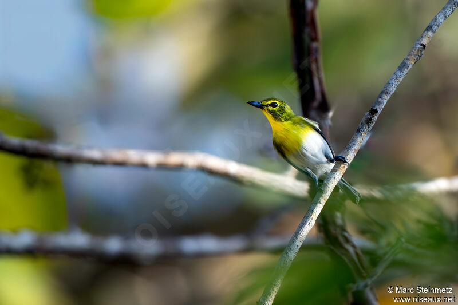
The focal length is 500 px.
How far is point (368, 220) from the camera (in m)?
0.449
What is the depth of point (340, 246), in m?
0.404
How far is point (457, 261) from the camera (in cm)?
39.8
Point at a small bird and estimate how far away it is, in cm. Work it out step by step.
Position in the image: (303, 143)
Edge pixels: (261, 101), (358, 202)
Span in the image = √((358 - 261)² + (202 - 101)²) = 140 px
Actual span ≈ 11.7 cm
Depth = focal length · actual span / span in the image = 500 · 11.7 / 140 = 41.8 cm
